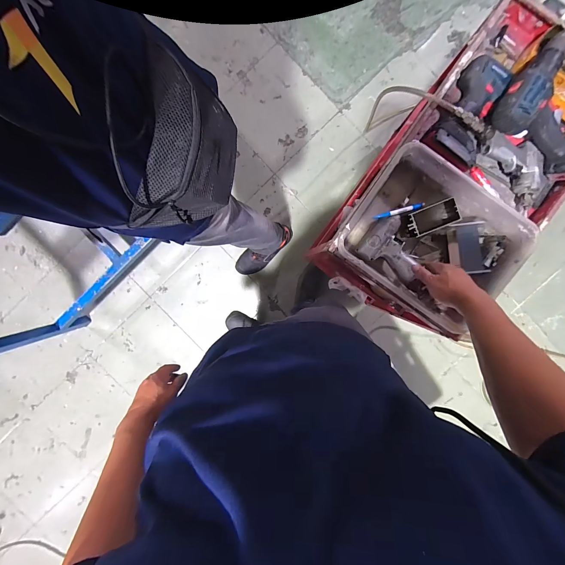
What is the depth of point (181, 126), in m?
0.386
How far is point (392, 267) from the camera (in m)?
0.593
